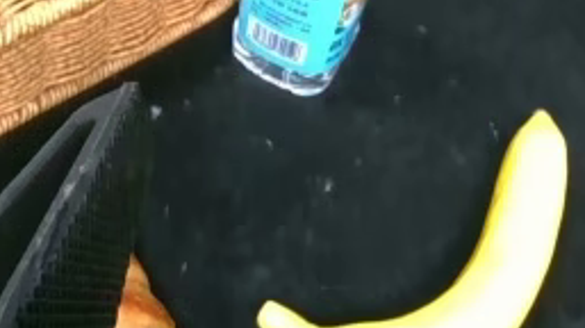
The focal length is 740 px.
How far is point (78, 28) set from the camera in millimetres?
327

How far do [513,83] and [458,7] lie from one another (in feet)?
0.188

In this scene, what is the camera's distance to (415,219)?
360 millimetres

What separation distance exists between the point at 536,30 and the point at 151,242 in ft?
0.833

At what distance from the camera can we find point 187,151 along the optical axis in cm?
36.1

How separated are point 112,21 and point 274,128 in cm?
9.2

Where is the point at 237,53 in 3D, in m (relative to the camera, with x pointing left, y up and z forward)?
(0.027, 0.058, 0.386)

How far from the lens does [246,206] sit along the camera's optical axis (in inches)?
13.86

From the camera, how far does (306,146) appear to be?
0.371 metres

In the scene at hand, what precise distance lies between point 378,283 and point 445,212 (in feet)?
0.171

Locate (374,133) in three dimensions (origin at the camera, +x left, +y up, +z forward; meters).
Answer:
(-0.043, 0.016, 0.379)

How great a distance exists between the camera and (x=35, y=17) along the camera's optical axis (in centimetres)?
30.6

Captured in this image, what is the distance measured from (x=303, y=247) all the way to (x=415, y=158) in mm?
77

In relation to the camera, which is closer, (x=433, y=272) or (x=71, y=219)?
(x=71, y=219)

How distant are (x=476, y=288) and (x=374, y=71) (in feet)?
0.446

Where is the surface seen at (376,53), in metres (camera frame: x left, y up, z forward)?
(-0.047, 0.061, 0.403)

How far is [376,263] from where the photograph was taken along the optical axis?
0.347 m

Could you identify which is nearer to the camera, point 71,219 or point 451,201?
point 71,219

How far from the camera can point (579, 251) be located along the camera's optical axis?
36.2 cm

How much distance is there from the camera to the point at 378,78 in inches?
15.59

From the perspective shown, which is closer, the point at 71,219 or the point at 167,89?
the point at 71,219
